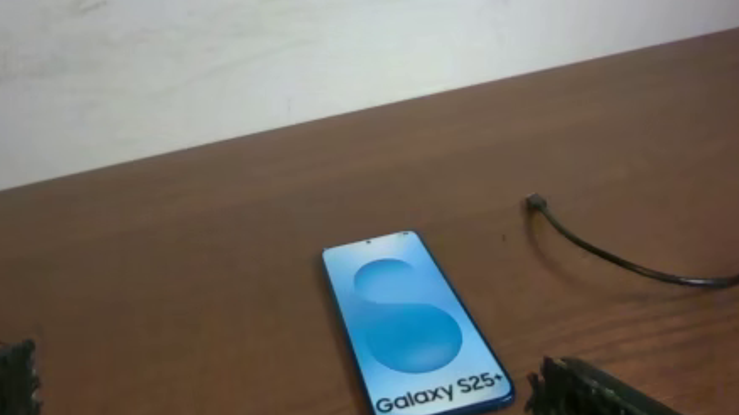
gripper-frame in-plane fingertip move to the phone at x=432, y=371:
7.5 centimetres to the right, then 15.1 centimetres down
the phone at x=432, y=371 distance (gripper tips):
22.9 centimetres
